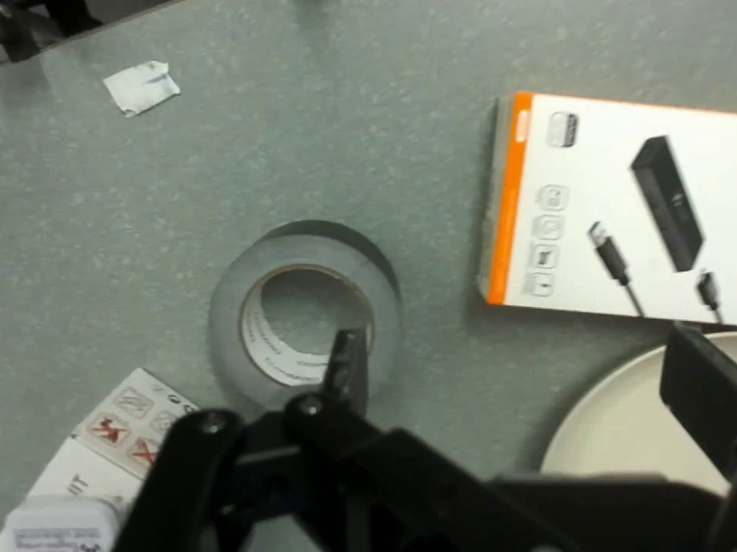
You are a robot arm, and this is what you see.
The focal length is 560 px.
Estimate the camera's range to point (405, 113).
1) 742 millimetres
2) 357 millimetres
2)
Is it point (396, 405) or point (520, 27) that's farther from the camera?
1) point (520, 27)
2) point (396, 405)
2)
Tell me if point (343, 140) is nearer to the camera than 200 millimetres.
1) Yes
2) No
2)
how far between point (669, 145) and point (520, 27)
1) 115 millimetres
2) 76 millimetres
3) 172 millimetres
1)
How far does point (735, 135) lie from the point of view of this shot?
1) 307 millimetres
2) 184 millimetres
1)
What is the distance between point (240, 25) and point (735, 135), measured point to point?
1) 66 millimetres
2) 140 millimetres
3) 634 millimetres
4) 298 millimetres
4)
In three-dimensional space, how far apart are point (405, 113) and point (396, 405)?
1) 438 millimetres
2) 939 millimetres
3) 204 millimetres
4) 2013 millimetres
3)
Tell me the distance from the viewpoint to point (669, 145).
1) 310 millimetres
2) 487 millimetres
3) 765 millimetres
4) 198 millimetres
1)
